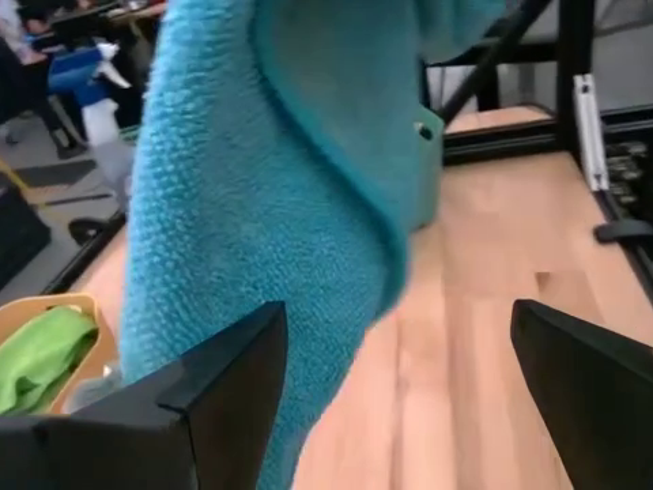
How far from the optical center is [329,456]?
1.181ft

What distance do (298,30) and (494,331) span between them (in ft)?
1.211

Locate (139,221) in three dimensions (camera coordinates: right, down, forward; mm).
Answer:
(-43, -5, 104)

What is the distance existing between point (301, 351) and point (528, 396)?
305 mm

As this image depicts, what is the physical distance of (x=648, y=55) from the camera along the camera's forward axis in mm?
2706

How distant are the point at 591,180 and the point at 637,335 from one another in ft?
0.832

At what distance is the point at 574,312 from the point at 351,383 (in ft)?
0.732

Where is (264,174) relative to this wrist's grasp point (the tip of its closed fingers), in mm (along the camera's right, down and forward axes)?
(-33, -38, 5)

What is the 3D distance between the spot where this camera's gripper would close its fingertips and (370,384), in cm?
31.6

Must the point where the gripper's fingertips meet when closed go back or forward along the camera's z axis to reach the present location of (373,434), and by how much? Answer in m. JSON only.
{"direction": "forward", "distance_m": 0.256}

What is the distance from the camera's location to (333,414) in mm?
391

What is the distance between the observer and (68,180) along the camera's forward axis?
157.37 inches

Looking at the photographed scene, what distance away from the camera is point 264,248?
0.114 meters

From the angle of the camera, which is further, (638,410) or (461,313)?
(461,313)

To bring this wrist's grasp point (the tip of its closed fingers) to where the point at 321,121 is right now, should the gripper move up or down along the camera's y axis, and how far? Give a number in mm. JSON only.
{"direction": "up", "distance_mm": 54}

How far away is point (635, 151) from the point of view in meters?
0.620

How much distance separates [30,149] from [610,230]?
5.844 meters

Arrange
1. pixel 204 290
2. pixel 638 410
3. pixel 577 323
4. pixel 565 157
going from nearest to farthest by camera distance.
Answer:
1. pixel 638 410
2. pixel 577 323
3. pixel 204 290
4. pixel 565 157

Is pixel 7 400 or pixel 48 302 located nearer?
pixel 7 400

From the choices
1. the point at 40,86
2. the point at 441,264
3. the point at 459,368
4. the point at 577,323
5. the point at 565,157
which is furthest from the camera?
the point at 40,86

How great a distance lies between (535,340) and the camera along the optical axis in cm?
9.1

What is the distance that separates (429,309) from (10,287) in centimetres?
300.9

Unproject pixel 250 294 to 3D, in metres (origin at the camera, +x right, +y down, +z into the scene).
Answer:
(-0.019, 0.013, 0.112)

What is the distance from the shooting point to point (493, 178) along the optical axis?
2.042 ft

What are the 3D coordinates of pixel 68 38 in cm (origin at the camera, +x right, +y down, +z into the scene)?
(-250.8, -201.1, 446.9)

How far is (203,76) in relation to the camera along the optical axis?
0.101 meters

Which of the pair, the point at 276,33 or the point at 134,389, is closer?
the point at 134,389
